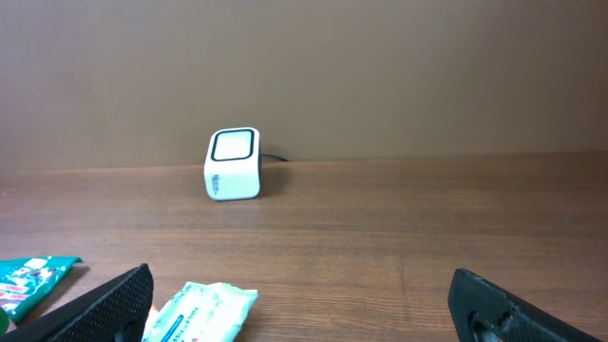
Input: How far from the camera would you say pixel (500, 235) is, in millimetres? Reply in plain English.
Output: Looking through the camera, pixel (500, 235) is about 388 millimeters away.
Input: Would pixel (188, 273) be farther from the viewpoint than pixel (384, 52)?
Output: No.
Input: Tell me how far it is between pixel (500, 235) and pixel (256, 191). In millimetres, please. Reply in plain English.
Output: The straight-line distance between pixel (500, 235) and pixel (256, 191) is 353 millimeters.
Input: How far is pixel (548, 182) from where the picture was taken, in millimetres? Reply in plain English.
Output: In this image, the depth of pixel (548, 182) is roughly 491 millimeters.
